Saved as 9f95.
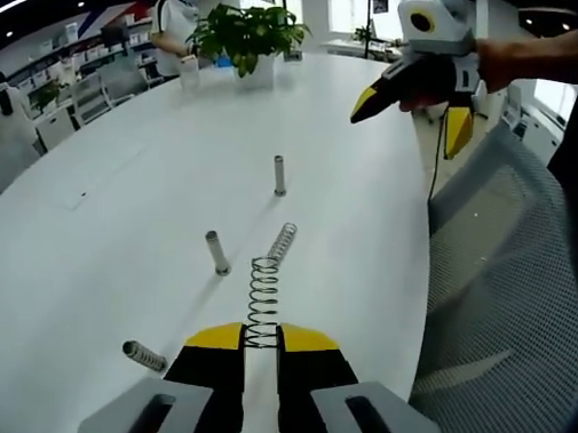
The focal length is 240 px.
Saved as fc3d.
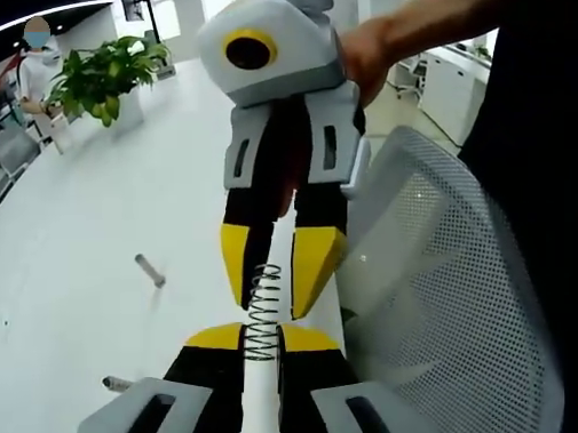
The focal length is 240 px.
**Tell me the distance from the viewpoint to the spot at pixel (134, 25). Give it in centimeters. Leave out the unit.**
318.9

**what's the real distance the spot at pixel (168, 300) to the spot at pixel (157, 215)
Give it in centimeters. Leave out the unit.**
15.6

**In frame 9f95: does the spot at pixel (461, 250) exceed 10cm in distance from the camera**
Yep.

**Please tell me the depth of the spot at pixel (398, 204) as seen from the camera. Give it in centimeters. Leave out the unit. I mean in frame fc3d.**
23.9

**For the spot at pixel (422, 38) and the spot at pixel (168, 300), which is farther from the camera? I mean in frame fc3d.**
spot at pixel (168, 300)

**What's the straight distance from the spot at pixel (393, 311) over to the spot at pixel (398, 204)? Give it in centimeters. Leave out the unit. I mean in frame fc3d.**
12.8

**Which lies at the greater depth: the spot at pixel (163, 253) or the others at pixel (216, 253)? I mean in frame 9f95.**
spot at pixel (163, 253)

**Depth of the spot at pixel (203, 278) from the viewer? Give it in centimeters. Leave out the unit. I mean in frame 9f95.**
24.1

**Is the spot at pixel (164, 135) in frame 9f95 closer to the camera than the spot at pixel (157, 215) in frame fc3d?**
Nope.

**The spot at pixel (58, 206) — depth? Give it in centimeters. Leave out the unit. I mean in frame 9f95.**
33.0

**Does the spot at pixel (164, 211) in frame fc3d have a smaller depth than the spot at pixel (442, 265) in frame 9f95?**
Nope.

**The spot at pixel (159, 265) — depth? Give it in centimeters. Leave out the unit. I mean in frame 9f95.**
25.0

